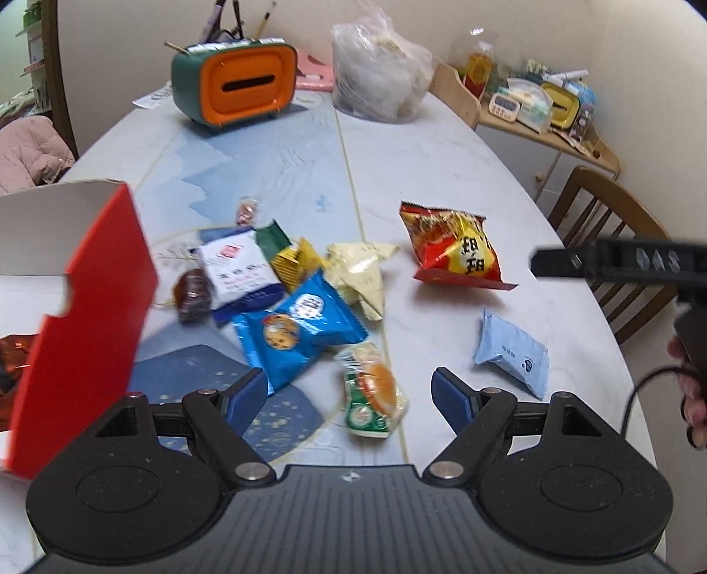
Query: So is the spot at pixel (463, 187) further from the camera than 30 cm, would you say? (Y/N)
Result: Y
Query: Which is more close to camera, the spot at pixel (309, 113) or the spot at pixel (391, 344)? Tell me briefly.
Result: The nearer one is the spot at pixel (391, 344).
Query: distance camera the spot at pixel (460, 107)
Roughly is fine. Tell me briefly.
Result: 70 cm or so.
